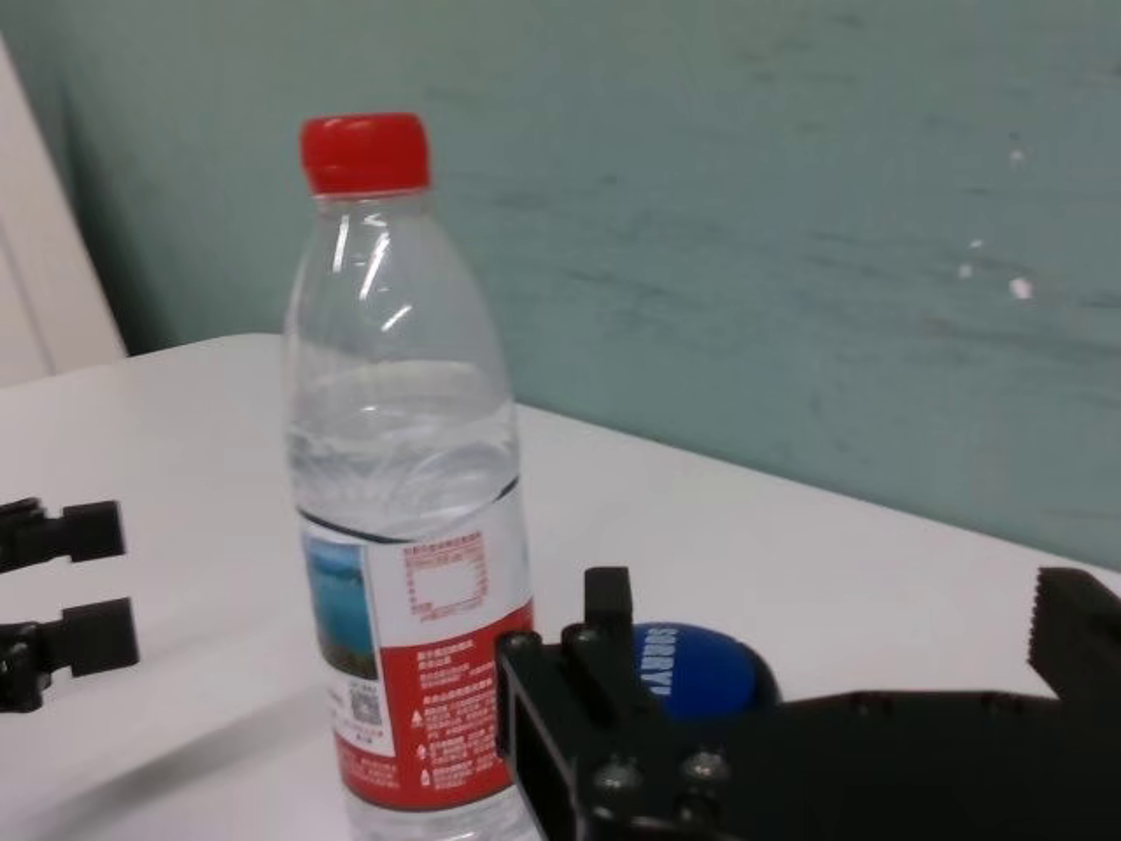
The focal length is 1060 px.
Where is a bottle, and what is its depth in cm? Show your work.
Position in the image: (403, 437)
Edges: (294, 489), (518, 471)
Apparent size = √((518 − 294)² + (489 − 471)²) = 225 px
Physical size ≈ 6.0 cm
Distance from the camera = focal length × physical size / apparent size = 1060 × 6.0 / 225 = 28.3 cm
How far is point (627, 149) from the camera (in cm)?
61.9
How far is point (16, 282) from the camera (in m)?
1.020
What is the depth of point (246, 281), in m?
1.017
